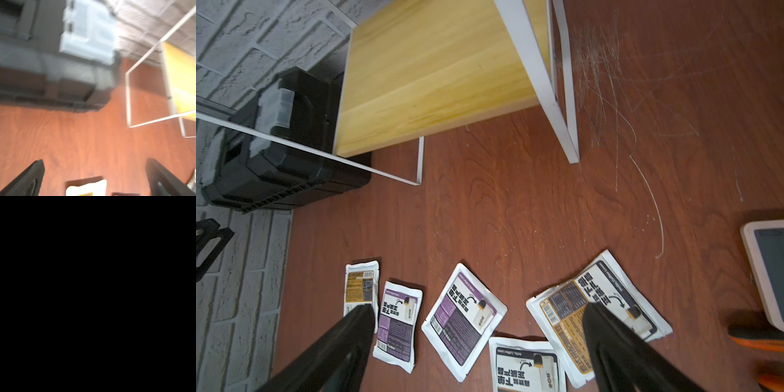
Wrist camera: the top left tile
Query: Please tell me the depth of the yellow pouch near x=87, y=187 as seen from the camera.
Result: about 10.1 inches
Query: How much up-down offset separates the yellow pouch near x=87, y=187 from the TCP's approach line in the tool frame?
Result: down: 7.8 inches
Query: Lateral offset direction of the yellow pouch near x=87, y=187 relative to the TCP: left or right?
Result: left
